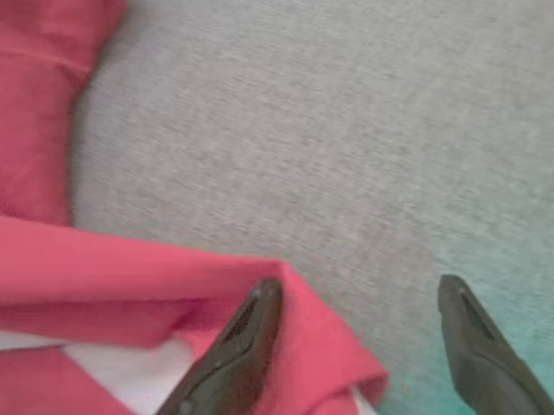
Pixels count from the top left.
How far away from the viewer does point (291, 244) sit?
122 mm
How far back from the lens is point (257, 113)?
152 mm
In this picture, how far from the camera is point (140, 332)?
109 mm
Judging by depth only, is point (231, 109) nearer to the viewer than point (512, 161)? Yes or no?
no
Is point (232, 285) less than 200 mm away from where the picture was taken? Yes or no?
yes
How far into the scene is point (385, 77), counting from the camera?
149 mm
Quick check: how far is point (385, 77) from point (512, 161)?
57 mm
